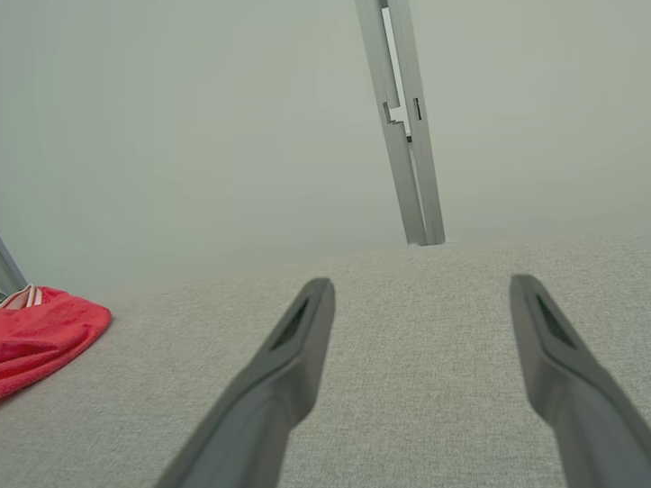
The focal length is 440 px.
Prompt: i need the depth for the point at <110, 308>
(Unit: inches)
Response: 23

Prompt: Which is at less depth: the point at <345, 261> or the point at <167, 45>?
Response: point at <345, 261>

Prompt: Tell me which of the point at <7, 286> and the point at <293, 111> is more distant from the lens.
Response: point at <7, 286>

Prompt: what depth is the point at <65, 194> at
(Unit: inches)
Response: 42

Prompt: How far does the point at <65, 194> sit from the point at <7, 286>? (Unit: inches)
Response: 14

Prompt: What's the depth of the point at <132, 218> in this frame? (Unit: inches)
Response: 41

